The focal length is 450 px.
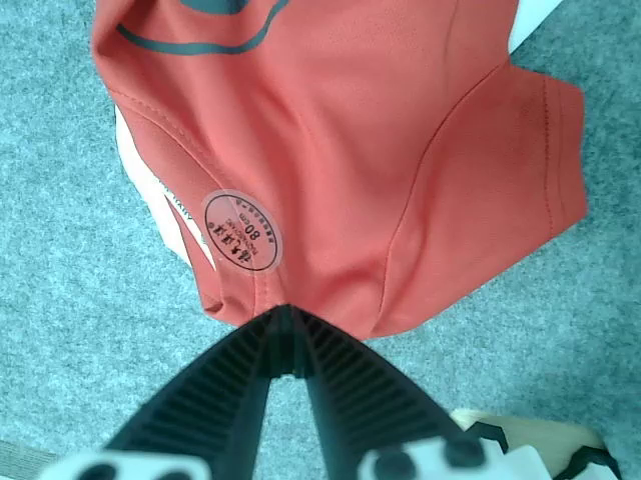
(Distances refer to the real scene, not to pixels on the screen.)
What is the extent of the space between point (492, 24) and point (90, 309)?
0.241 meters

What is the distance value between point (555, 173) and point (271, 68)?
12.9 centimetres

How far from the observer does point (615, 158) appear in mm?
201

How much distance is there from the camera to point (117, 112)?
0.224 m

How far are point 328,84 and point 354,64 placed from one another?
12mm

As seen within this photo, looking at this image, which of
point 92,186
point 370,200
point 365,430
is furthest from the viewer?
point 92,186

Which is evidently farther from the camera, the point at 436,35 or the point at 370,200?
the point at 370,200

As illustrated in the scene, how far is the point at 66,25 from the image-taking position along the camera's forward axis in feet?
0.727

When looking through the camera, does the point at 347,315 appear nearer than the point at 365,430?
No

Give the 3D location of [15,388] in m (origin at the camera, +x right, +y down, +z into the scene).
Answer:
(-0.182, 0.088, 0.270)

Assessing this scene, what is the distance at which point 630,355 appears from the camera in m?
0.219

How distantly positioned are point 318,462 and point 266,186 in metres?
0.165

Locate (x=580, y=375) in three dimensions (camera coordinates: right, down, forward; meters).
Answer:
(0.128, 0.066, 0.223)

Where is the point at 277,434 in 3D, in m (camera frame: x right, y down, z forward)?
(-0.023, 0.108, 0.253)

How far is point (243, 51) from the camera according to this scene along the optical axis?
177mm

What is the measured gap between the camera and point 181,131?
173 mm

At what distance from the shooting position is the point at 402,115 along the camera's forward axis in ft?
0.596

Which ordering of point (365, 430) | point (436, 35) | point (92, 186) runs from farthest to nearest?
point (92, 186) → point (436, 35) → point (365, 430)

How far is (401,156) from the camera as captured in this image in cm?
18.9

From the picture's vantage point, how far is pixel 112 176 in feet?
0.771

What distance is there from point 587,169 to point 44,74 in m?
0.265

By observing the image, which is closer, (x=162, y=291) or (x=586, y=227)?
(x=586, y=227)
